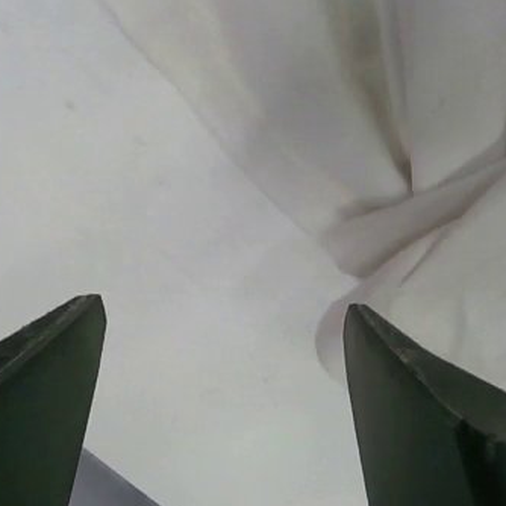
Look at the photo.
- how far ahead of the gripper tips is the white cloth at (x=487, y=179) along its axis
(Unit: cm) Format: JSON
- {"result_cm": 6.3}
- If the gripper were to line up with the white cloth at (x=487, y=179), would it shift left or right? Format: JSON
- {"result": "right"}
